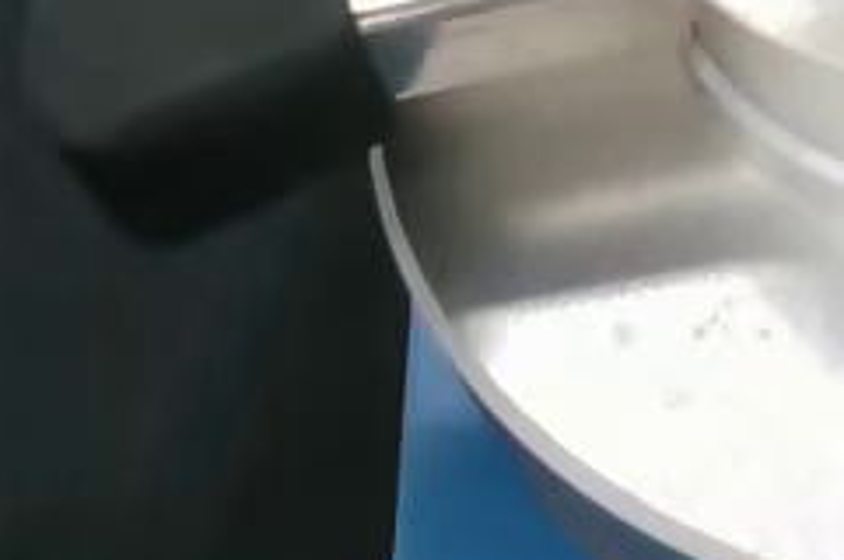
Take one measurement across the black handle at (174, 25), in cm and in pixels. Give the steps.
True size ~ 2.8 cm
Endpoints: (31, 45), (346, 3)
Size in the image = sqrt((346 - 31)**2 + (45 - 3)**2) = 318 px
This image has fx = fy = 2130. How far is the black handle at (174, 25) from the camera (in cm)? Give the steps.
Distance = focal length * true size / size in the image = 2130 * 2.8 / 318 = 18.8 cm
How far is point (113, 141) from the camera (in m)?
0.188
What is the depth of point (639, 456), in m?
0.186
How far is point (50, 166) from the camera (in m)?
0.342
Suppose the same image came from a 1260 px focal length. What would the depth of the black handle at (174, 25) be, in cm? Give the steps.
Distance = focal length * true size / size in the image = 1260 * 2.8 / 318 = 11.1 cm
